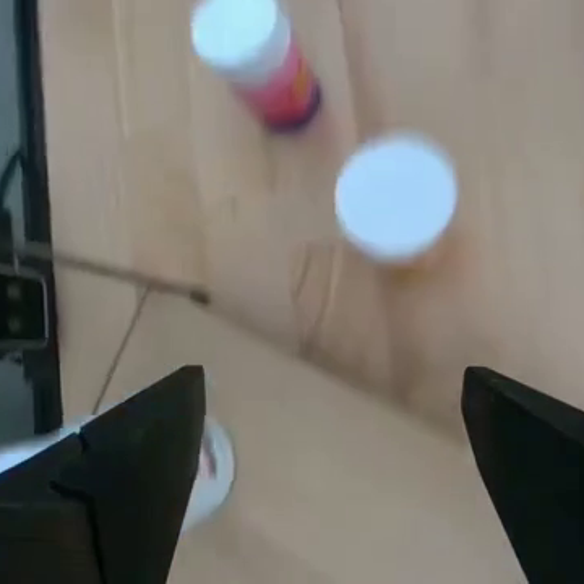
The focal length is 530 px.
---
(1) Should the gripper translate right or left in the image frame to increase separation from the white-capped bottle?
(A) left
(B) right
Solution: (A)
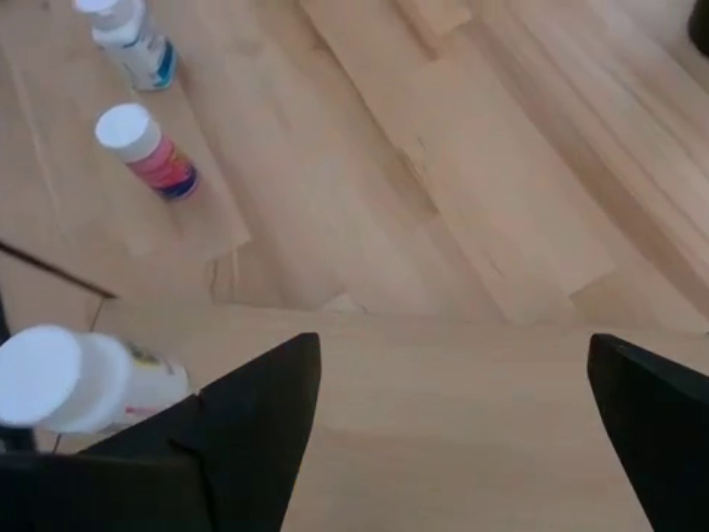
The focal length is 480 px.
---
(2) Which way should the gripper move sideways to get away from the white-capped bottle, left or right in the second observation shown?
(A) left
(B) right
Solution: (B)
